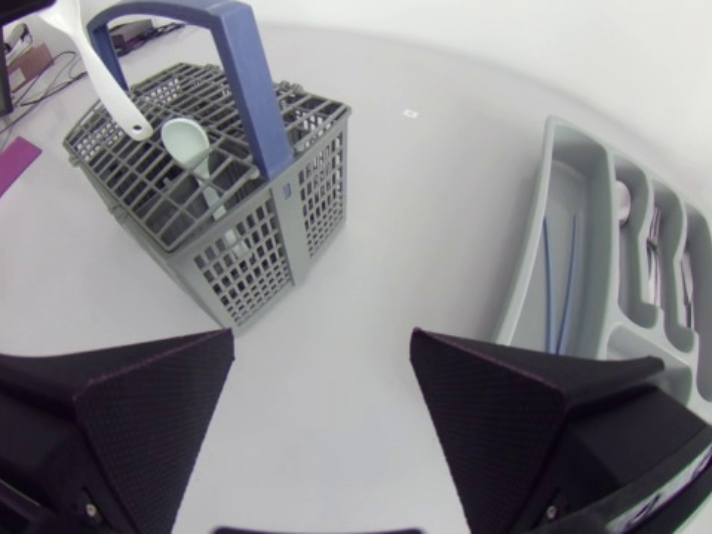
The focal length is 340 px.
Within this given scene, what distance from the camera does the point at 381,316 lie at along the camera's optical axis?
255mm

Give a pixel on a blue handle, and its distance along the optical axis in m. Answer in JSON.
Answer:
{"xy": [241, 60], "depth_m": 0.112}

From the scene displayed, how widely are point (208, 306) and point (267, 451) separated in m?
0.107

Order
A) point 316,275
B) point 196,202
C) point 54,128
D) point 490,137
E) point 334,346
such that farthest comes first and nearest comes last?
1. point 54,128
2. point 490,137
3. point 316,275
4. point 334,346
5. point 196,202

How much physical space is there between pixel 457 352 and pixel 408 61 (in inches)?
22.30

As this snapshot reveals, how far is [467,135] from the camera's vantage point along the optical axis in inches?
15.06

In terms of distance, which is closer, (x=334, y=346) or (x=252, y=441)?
(x=252, y=441)

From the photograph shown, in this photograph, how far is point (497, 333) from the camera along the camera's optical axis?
0.209 meters

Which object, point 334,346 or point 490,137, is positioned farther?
point 490,137

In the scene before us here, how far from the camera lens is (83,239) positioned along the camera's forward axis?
11.32 inches

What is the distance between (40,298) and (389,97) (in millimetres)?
511

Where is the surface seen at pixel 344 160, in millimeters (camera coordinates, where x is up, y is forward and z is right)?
(74, 227, -7)

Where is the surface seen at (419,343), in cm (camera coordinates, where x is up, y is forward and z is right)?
(-2.4, 10.2, 2.0)

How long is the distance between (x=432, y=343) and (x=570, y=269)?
262mm

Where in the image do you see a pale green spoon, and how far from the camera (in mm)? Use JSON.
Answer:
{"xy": [195, 149], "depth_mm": 158}

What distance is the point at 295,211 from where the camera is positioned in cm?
19.5

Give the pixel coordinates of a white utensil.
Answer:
[103, 67]

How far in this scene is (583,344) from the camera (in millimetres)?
216

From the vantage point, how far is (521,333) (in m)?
0.245

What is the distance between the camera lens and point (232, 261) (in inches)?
7.00

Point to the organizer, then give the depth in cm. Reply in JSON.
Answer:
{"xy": [574, 177], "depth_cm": 34.6}
